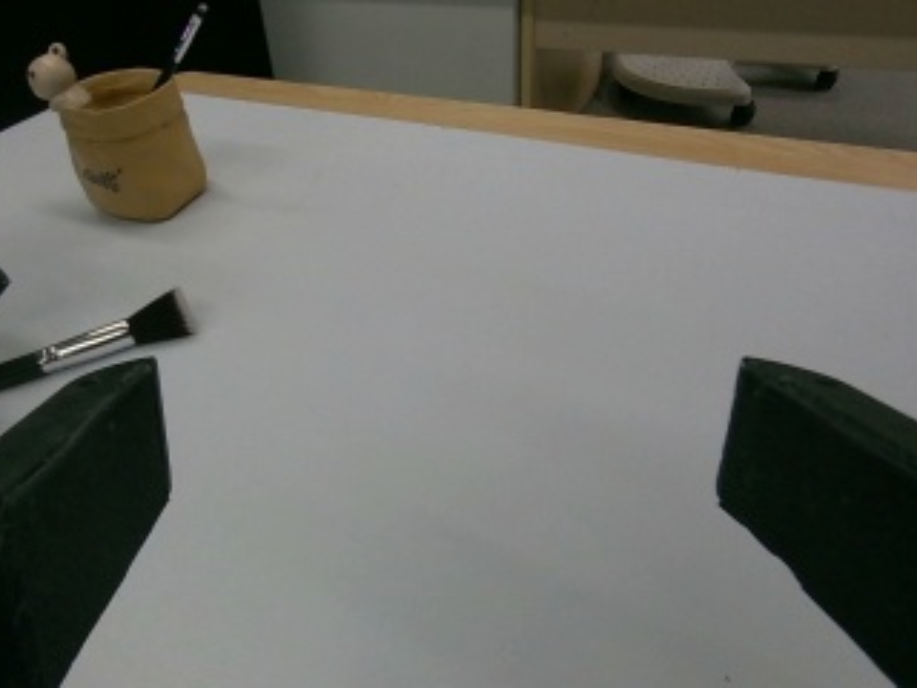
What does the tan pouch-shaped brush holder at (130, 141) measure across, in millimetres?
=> 76
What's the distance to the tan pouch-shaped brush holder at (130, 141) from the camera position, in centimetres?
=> 37.5
